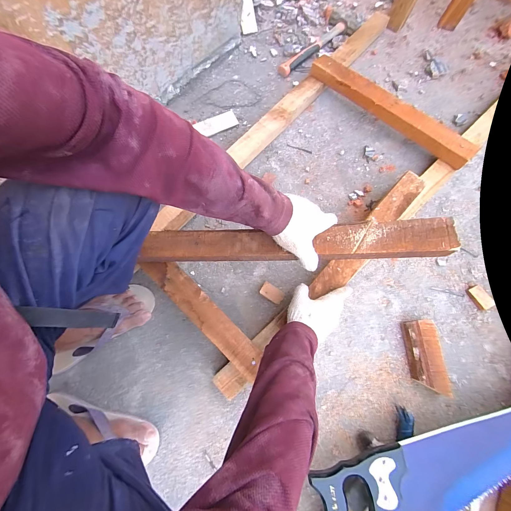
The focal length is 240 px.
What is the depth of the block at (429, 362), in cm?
51.2
